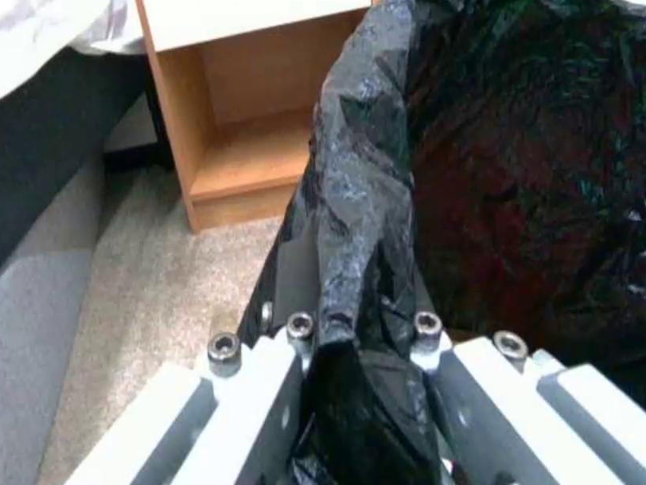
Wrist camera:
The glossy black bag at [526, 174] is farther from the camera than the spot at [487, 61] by three centimetres.
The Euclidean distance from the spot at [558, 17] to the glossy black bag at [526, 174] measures six centimetres.
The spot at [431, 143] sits nineteen centimetres from the camera.
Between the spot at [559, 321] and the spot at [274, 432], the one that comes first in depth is the spot at [274, 432].
